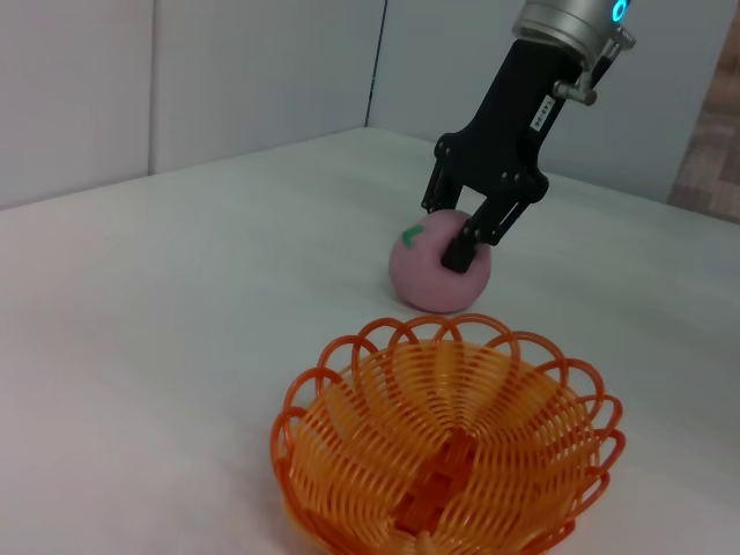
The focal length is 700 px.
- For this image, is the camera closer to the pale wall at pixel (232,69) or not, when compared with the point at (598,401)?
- No.
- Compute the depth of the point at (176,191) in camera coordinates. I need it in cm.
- Roughly 57.8 cm.
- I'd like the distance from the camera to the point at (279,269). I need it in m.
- Roughly 0.471 m.
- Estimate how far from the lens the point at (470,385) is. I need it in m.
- Roughly 0.344 m.
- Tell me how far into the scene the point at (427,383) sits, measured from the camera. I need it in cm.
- Roughly 33.8 cm.
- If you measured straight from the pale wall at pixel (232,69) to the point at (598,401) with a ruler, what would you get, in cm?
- Roughly 46.5 cm.
